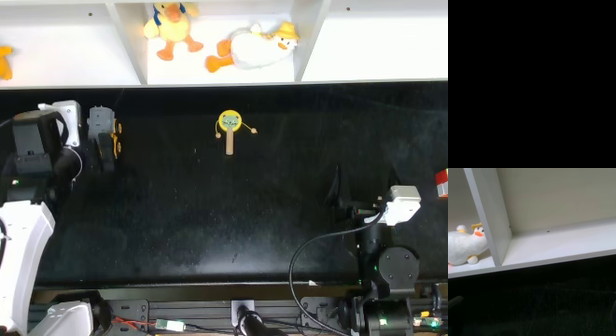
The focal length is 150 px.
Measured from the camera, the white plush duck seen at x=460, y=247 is 33 centimetres away.
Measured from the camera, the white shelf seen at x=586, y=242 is 34 centimetres away.
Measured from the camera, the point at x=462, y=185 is 41 centimetres away.
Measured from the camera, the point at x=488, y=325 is 31 centimetres away.
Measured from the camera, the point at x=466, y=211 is 44 centimetres away.
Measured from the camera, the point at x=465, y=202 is 43 centimetres away.
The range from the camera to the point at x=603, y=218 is 46 centimetres.
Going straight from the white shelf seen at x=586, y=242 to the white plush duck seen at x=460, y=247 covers 28 centimetres.
